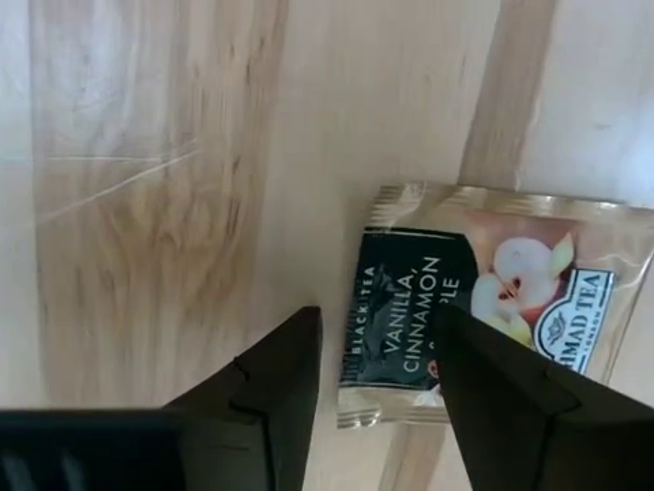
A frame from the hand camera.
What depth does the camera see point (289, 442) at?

Its depth is about 7.2 cm.

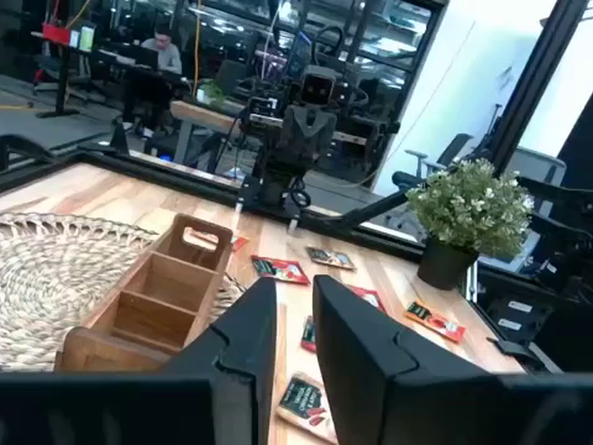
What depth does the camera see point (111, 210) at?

Its depth is about 56.4 cm.

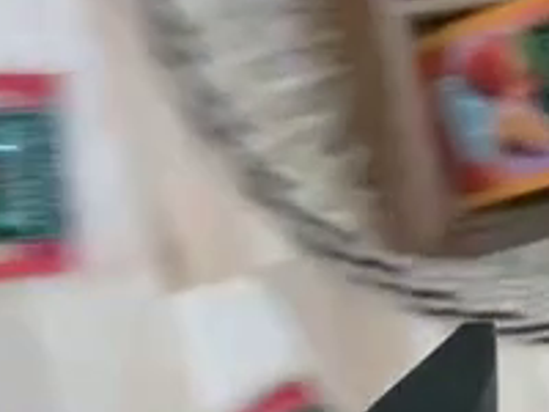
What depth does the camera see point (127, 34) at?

Its depth is about 32.2 cm.

